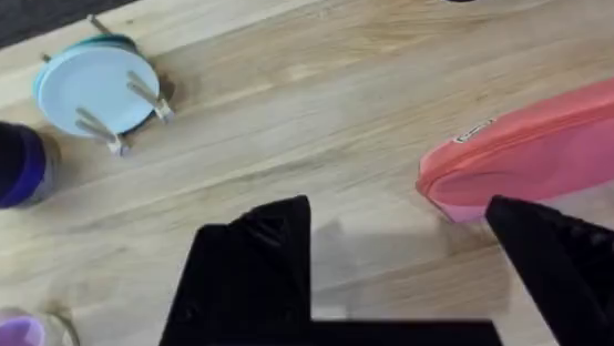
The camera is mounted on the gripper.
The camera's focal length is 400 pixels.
Which is closer: the bag located at (555, 151), the spot at (396, 187)?
[A] the spot at (396, 187) [B] the bag located at (555, 151)

B

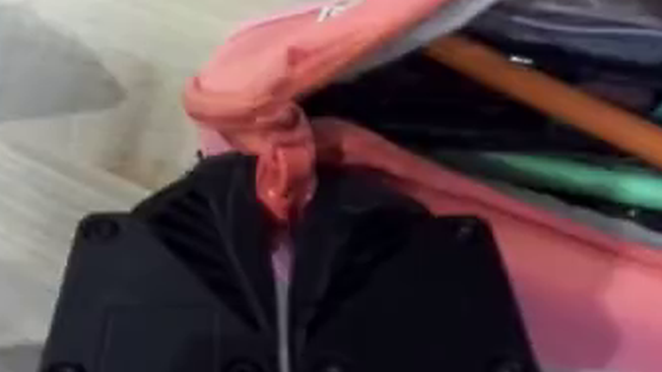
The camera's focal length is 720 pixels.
Which is closer: the orange pen located at (617, 128), the spot at (140, 107)?
[A] the orange pen located at (617, 128) [B] the spot at (140, 107)

A

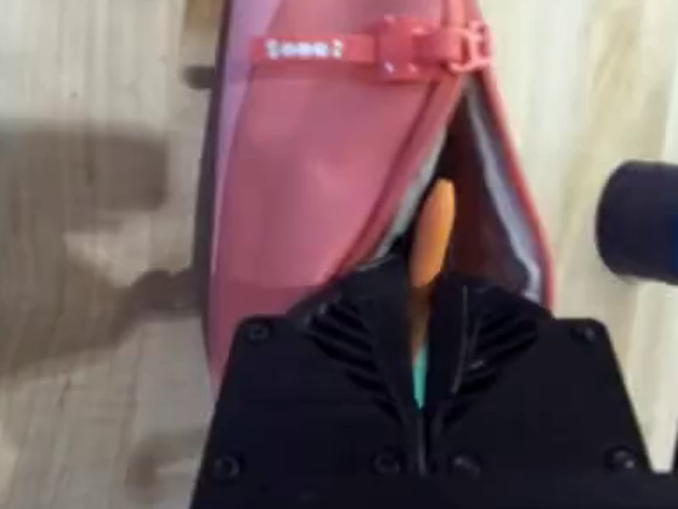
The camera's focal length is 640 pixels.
Which is closer: the spot at (502, 428), the orange pen located at (434, 250)?
[A] the orange pen located at (434, 250) [B] the spot at (502, 428)

B

